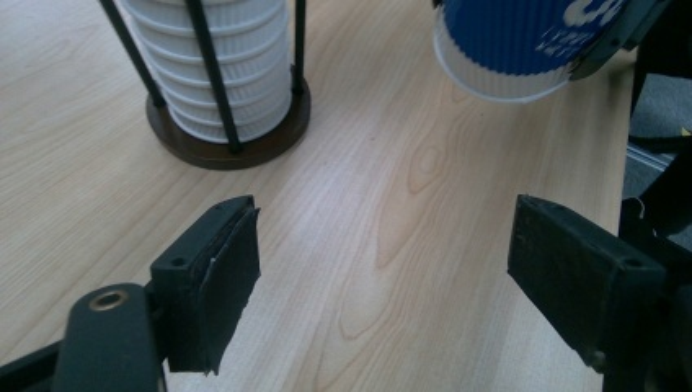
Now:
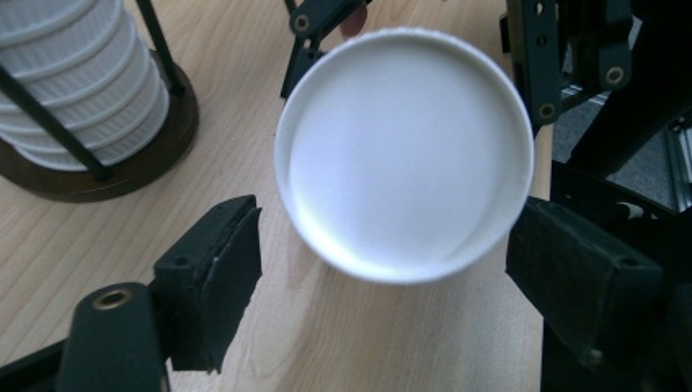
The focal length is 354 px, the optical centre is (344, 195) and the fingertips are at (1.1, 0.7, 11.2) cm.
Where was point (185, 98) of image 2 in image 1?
[302, 98]
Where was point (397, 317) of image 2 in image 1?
[469, 310]
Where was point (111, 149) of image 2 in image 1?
[247, 129]
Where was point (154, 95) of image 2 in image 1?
[286, 90]
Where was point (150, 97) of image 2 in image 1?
[285, 91]
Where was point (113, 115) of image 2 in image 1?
[259, 100]
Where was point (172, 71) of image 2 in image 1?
[299, 73]
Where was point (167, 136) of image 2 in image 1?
[287, 125]
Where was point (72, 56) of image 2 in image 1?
[253, 49]
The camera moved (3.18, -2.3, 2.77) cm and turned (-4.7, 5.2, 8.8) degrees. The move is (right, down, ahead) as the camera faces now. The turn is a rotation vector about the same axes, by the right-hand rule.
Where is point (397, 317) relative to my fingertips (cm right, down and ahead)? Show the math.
In image 1: (469, 310)
Lens distortion: small
Corrected for the turn = (469, 310) rotated by (4.7, -5.2, -8.8) degrees = (445, 259)
Disparity in y = 259 - 317 = -58 px
Pixels from centre = 259 - 195 = 64 px
Depth = (focal length * move down - pixels from centre * move ahead) / disparity = (354 * (-2.3) - 64 * 2.77) / (-58) = (-814.2 - 177.28) / (-58) = -991.48 / (-58) = 17.1 cm
Right of the camera = (x - centre x) * depth / focal length = (397 - 344) * 17.1 / 354 = 2.6 cm
Down from the camera = (y - centre y) * depth / focal length = (317 - 195) * 17.1 / 354 = 5.9 cm
Offset = (right, down, depth) - fingertips = (2.6, 5.9, 17.1) - (1.1, 0.7, 11.2) = (1.5, 5.2, 5.9) cm
If I closed now, would that point be between the fingertips? no
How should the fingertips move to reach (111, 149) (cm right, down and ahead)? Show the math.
In image 1: (247, 129)
Lens distortion: small
Corrected for the turn = (247, 129) rotated by (4.7, -5.2, -8.8) degrees = (198, 115)
Disparity in x = 198 - 111 = 87 px
Pixels from centre = 198 - 344 = -146 px
Depth = (focal length * move right - pixels from centre * move ahead) / disparity = (354 * 3.18 - (-146) * 2.77) / 87 = (1125.72 - (-404.42)) / 87 = 1530.14 / 87 = 17.6 cm
Right of the camera = (x - centre x) * depth / focal length = (111 - 344) * 17.6 / 354 = -11.6 cm
Down from the camera = (y - centre y) * depth / focal length = (149 - 195) * 17.6 / 354 = -2.3 cm
Offset = (right, down, depth) - fingertips = (-11.6, -2.3, 17.6) - (1.1, 0.7, 11.2) = (-12.7, -3.0, 6.4) cm
If I closed now, would that point be between the fingertips? no
